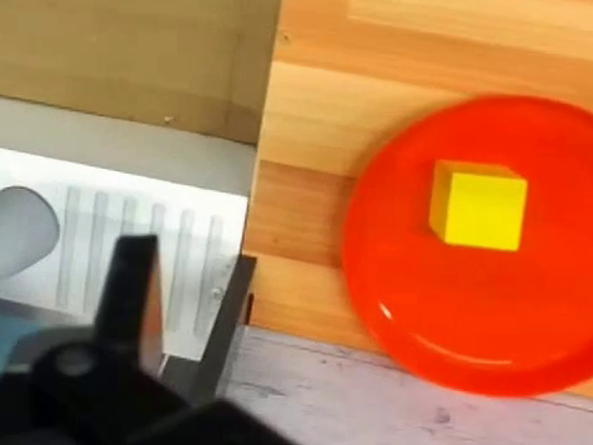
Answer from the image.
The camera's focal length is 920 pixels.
If an object at the centre and the block at <483, 210> were listed from right to left, would the block at <483, 210> be listed before or after the centre object?
=> Before.
Suppose someone pokes the block at <483, 210> so it slides right in the picture; does it go away from the centre or toward the centre of the frame?
=> Away from the centre.
